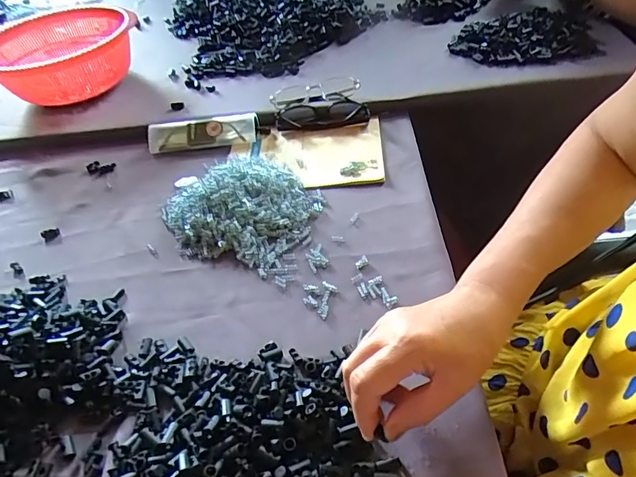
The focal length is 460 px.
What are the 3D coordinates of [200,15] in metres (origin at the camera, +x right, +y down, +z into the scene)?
(-0.238, -0.457, 0.960)

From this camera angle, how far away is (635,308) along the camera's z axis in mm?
289

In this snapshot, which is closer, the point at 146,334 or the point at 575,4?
the point at 146,334

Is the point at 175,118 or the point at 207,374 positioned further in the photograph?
the point at 175,118

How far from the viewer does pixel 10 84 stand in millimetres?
729

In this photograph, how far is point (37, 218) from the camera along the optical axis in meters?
0.619

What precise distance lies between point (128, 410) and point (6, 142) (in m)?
0.550

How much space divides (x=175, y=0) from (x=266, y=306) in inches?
35.23

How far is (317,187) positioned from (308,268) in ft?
0.436

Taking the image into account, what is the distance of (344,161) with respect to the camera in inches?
23.57

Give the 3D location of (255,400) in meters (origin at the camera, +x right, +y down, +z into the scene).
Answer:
(-0.049, 0.130, 0.372)

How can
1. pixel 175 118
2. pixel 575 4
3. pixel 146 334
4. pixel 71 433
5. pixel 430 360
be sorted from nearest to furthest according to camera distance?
pixel 430 360 → pixel 71 433 → pixel 146 334 → pixel 175 118 → pixel 575 4

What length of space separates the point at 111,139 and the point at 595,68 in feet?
2.459

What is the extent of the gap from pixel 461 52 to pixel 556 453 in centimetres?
60.7

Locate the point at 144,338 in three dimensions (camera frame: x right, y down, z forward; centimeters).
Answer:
(-16.7, 9.7, 45.9)

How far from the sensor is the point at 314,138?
64.4 cm

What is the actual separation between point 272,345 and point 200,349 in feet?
0.225

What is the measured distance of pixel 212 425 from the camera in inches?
14.06

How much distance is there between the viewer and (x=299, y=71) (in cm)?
77.1

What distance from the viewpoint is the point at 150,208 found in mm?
600

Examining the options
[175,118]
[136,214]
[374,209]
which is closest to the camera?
[374,209]

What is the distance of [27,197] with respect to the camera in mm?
657

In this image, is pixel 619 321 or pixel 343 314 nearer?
pixel 619 321
